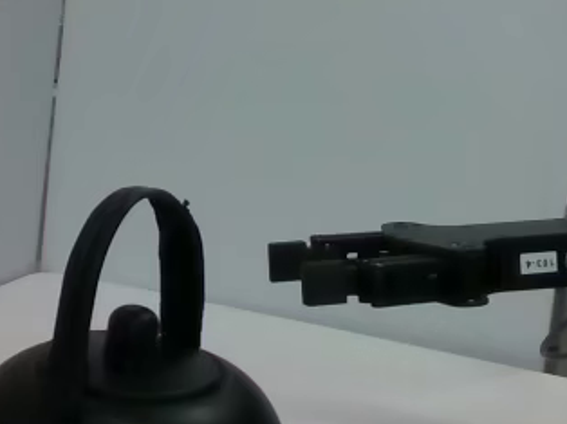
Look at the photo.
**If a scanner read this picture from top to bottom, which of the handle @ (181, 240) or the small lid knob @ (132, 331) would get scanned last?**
the small lid knob

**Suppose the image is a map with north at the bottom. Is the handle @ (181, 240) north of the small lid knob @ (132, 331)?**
no

